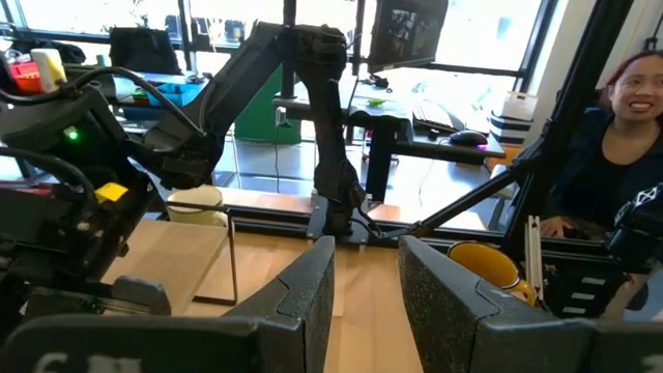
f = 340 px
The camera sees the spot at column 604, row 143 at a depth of 47.3 in.
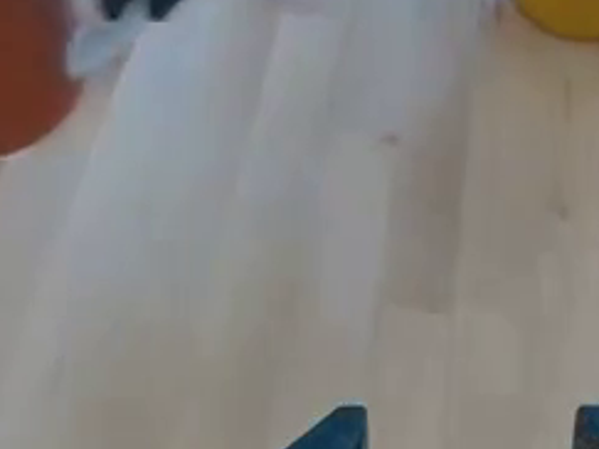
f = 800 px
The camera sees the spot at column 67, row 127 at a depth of 21.2 in.
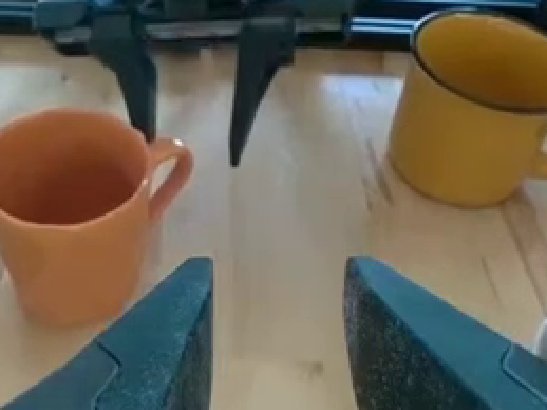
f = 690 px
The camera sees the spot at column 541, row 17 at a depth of 24.5 in.
